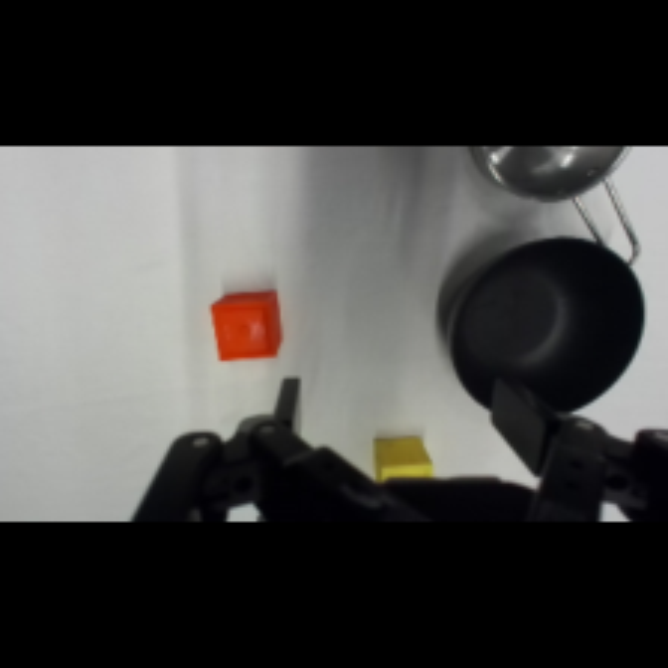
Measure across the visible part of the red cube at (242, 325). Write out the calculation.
Real size ≈ 6.0 cm
Edge pixels: (213, 325), (278, 325)
Size in the image = 278 − 213 = 65 px
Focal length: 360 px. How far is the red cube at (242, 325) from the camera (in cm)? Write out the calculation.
Distance = focal length × real size / size in the image = 360 × 6.0 / 65 = 33.2 cm
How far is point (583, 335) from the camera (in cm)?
36.9
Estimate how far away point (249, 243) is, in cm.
36.2
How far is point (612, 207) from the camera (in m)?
0.358
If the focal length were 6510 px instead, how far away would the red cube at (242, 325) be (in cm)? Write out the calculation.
Distance = focal length × real size / size in the image = 6510 × 6.0 / 65 = 600.9 cm
